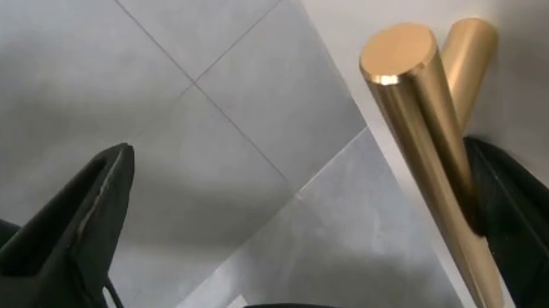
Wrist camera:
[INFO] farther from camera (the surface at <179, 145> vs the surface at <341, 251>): the surface at <341, 251>
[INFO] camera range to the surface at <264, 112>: 715 millimetres
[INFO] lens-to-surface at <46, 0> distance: 481 millimetres
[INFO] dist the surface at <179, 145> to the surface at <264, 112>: 154 millimetres
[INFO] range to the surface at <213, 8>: 570 millimetres
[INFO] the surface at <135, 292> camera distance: 860 millimetres
